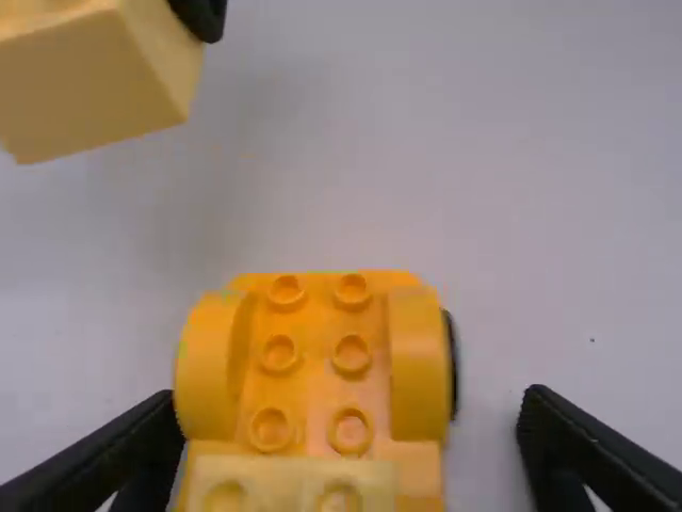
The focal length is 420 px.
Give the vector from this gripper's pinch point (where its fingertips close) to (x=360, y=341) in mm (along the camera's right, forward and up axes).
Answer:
(2, 1, 16)

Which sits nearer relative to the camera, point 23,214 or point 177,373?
point 177,373

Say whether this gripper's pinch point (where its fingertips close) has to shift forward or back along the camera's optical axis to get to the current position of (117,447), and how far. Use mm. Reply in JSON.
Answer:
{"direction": "back", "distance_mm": 28}

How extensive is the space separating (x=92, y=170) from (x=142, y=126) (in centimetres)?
12.6

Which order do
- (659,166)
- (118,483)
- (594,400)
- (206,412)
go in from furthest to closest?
(659,166), (594,400), (206,412), (118,483)

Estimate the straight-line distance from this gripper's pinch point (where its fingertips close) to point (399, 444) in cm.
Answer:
1.5

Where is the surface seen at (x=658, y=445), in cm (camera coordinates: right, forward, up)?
(7.4, 9.9, -4.5)

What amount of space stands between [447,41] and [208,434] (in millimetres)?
209

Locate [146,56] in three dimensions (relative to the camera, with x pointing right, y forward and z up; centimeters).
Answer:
(-3.1, 6.2, 3.1)

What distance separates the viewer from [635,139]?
6.32 inches

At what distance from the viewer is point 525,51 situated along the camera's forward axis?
0.659 feet

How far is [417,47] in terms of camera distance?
8.25 inches

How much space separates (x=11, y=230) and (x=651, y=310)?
8.61 inches

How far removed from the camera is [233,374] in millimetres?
89

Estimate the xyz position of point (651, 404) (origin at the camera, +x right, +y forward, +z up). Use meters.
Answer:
(0.077, 0.105, -0.037)

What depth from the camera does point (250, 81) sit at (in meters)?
0.202

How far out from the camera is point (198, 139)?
0.178 meters

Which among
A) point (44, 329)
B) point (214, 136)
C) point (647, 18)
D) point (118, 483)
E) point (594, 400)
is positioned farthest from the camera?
point (647, 18)

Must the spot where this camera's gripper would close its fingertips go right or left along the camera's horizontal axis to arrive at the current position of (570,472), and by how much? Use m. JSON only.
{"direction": "right", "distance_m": 0.034}

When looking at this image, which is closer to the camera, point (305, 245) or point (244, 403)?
point (244, 403)

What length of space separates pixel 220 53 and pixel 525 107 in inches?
6.15

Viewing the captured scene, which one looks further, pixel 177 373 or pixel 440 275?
pixel 440 275

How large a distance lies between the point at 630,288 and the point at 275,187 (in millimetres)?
123

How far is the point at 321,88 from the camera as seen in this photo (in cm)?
19.4

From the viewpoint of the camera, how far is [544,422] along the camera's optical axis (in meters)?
0.074

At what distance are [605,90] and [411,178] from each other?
102mm

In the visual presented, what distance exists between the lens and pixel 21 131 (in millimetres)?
66
